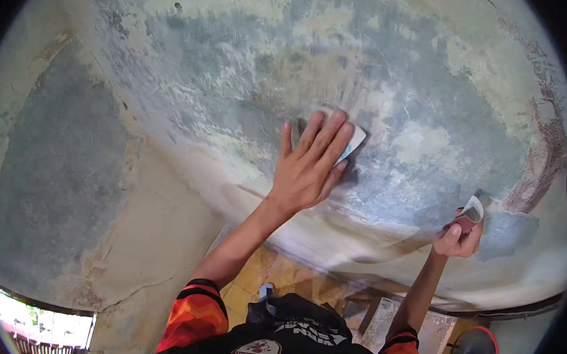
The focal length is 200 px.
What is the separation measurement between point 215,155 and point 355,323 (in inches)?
50.61

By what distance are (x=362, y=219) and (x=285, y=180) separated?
235 mm

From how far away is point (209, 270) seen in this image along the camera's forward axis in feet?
1.129

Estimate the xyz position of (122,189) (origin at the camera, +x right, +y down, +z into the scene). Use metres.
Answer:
(-0.684, 0.049, 0.649)

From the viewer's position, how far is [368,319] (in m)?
0.655

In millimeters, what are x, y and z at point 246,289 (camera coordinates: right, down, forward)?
(-282, 884, 1386)

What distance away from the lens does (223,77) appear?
0.864 ft

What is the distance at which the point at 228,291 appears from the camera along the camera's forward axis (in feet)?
4.339

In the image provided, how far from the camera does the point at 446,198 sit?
0.759 ft

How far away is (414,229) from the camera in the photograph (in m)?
0.347

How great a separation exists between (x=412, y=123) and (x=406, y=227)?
0.268 m

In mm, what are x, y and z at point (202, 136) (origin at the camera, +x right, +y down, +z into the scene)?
(-209, -106, 484)

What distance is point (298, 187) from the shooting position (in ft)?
0.944

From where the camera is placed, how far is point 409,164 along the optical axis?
0.231 metres

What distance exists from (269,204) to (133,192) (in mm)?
773

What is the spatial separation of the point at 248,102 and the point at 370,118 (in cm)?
18.0

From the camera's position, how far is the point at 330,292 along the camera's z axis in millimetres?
1343

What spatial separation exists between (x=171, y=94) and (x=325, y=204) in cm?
44.3
